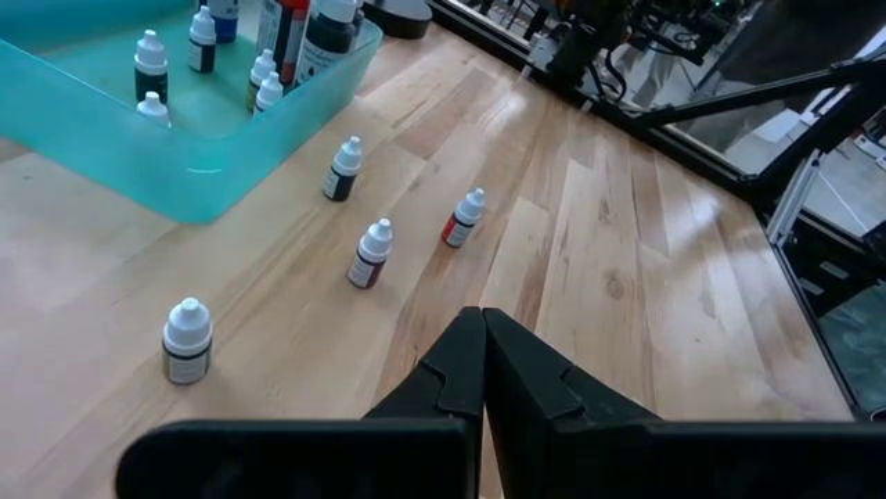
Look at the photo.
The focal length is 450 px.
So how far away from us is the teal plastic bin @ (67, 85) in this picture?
210 mm
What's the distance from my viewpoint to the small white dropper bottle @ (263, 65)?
331 mm
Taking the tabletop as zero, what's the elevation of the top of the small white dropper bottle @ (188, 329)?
39 mm
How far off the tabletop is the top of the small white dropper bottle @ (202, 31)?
43 mm
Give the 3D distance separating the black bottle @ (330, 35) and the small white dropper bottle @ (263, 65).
55 mm
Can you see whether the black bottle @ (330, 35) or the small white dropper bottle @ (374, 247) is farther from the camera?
the black bottle
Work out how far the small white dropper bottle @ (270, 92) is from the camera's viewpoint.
318 mm
